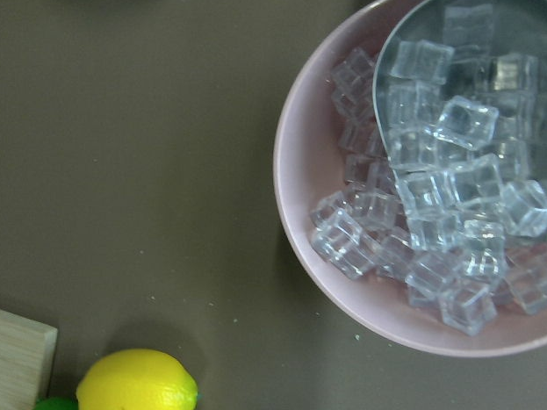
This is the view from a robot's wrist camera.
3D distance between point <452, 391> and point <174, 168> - 28.4 cm
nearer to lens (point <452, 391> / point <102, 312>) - point <452, 391>
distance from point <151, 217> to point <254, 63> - 15.5 cm
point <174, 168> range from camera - 34.5 cm
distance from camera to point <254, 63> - 33.2 cm
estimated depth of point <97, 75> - 35.5 cm
